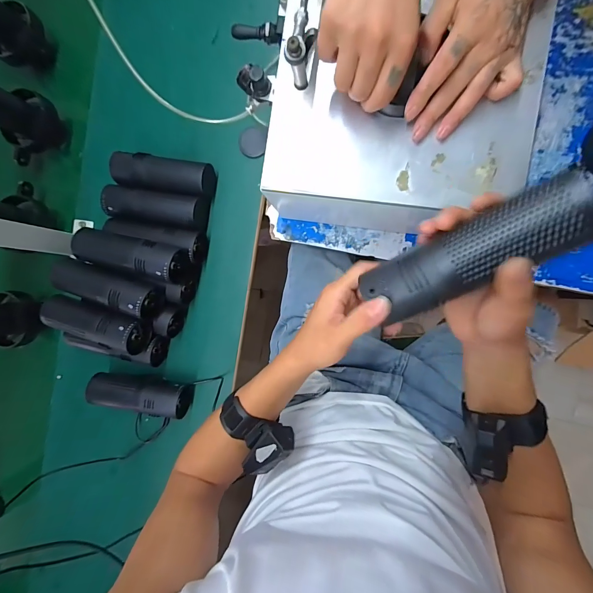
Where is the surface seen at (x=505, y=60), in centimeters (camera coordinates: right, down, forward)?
(21.4, -24.1, 31.6)

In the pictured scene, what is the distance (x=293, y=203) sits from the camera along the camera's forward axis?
53.3 centimetres

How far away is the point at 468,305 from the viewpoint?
282mm

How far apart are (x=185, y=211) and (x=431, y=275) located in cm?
39.8

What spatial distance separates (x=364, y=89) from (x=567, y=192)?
21.8 centimetres

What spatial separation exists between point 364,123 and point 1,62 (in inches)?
27.40

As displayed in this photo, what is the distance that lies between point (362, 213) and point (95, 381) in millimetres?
534

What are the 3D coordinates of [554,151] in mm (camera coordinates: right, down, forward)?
(404, -226, 483)

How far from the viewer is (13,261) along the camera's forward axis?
0.624 meters

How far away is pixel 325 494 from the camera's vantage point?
31.7 cm

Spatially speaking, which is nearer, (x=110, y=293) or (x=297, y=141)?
(x=297, y=141)

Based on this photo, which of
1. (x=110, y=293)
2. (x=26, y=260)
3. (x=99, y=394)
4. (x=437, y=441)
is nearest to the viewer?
(x=437, y=441)

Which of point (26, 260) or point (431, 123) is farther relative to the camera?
point (26, 260)

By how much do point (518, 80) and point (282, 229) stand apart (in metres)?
0.353

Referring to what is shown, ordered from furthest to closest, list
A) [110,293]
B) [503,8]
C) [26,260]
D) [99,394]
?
[26,260], [99,394], [110,293], [503,8]

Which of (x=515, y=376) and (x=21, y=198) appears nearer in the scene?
(x=515, y=376)

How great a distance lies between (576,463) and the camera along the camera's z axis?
1209mm

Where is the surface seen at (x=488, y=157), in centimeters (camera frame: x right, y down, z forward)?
(21.7, -15.6, 34.8)

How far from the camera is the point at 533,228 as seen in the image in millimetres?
206

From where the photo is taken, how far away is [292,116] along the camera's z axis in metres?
0.378

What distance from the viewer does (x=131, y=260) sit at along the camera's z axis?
17.94 inches

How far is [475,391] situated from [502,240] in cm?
17.5

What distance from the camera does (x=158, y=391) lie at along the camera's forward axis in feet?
1.664
